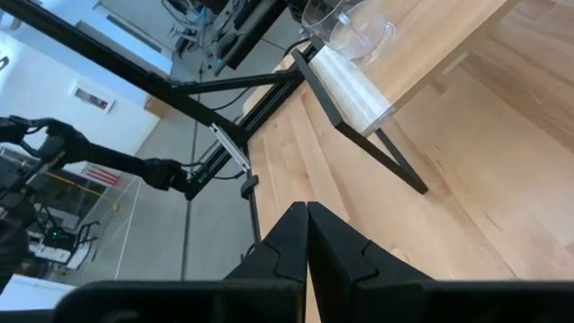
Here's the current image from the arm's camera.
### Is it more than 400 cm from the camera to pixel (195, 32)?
Yes.

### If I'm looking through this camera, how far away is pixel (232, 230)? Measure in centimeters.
It's about 227.6 cm away.

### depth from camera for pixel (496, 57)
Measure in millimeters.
About 421 mm.

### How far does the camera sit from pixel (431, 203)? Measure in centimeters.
Maybe 39.5 cm.

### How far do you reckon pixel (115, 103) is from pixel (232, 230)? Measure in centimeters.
~372.1 cm

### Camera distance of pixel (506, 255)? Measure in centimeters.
It's 31.3 cm away.

